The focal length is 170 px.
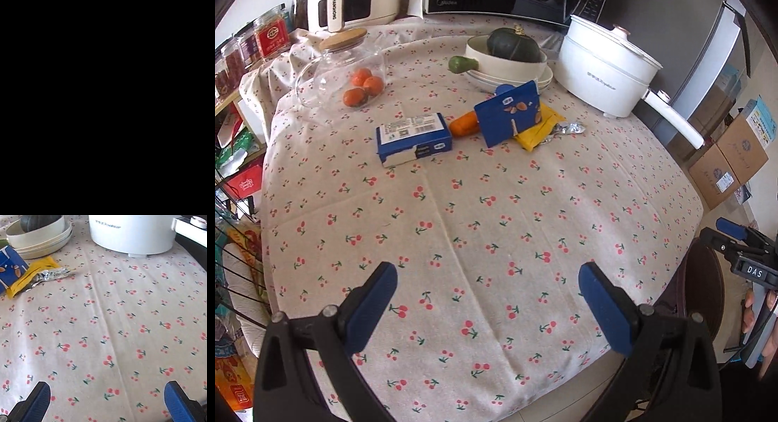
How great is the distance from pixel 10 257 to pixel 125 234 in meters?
0.228

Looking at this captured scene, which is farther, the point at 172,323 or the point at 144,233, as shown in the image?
the point at 144,233

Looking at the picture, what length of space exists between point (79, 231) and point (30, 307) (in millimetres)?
293

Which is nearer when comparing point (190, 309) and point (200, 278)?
point (190, 309)

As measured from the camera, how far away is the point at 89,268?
347 mm

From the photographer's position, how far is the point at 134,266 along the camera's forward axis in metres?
0.347

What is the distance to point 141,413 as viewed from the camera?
6.84 inches

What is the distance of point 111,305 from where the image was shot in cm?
28.0

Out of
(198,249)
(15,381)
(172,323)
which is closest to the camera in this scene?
(15,381)

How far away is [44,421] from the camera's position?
6.69 inches

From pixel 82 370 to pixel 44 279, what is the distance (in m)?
0.200

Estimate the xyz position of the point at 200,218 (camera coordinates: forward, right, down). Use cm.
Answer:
(27.2, 19.2, -21.0)

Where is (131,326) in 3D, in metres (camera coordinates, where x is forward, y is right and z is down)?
(0.254, 0.040, 0.011)

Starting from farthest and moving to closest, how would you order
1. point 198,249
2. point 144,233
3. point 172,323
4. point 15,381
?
point 198,249 > point 144,233 > point 172,323 > point 15,381

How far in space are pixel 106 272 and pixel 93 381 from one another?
0.712 feet

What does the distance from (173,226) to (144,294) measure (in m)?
0.173

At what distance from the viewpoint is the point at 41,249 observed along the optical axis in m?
0.354

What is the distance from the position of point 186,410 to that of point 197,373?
15.3 cm

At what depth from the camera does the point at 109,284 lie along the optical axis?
0.314 meters

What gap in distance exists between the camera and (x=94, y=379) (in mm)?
201

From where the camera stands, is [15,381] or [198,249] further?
[198,249]

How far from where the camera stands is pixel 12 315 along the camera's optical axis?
28.6cm

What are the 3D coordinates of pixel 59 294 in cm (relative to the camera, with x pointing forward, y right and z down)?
(30.1, -7.7, -4.3)
